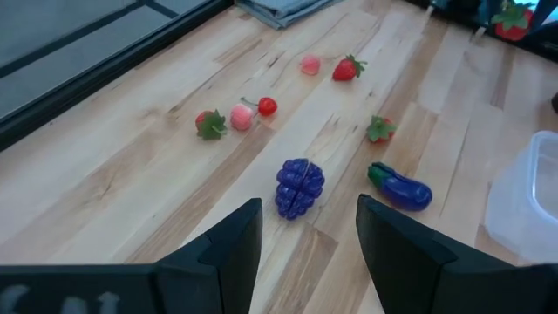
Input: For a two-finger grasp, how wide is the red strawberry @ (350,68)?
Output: 0.04 meters
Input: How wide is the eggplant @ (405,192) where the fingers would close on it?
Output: 0.03 meters
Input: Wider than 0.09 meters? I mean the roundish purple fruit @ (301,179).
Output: No
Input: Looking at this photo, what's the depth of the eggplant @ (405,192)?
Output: 0.31 meters
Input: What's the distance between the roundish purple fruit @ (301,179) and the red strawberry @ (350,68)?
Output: 0.22 meters
